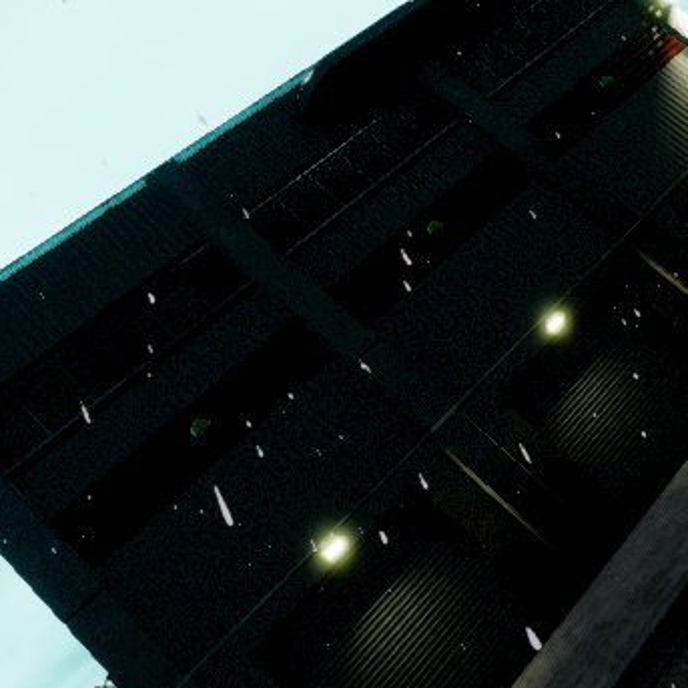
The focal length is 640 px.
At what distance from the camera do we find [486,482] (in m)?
14.1

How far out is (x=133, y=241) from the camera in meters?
17.4

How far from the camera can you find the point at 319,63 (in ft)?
60.9

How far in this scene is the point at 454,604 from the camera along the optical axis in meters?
13.4

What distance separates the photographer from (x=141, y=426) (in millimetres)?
15129

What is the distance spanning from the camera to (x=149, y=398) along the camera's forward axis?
1545cm

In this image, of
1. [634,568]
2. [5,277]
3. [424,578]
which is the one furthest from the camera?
[5,277]

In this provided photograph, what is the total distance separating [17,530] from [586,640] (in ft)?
37.7

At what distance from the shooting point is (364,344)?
15.8 metres

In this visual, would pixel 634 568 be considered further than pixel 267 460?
No

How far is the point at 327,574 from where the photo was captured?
1375cm

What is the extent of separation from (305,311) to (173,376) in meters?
3.44

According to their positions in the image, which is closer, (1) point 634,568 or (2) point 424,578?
(1) point 634,568

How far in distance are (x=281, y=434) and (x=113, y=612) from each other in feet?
16.3

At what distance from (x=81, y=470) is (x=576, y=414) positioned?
11564 mm

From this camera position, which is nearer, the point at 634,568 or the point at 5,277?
the point at 634,568

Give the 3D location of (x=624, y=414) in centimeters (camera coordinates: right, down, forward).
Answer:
(715, 181, 1538)

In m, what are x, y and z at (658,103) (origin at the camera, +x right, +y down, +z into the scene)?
(9.86, -7.41, 19.72)

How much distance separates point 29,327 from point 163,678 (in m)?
8.68

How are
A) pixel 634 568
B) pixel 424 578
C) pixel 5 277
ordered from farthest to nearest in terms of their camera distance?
pixel 5 277
pixel 424 578
pixel 634 568

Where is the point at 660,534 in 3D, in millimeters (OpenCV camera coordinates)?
(6003, 3618, 11143)

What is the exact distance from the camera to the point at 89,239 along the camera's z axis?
17446 mm

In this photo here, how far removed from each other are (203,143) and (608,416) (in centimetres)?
1298
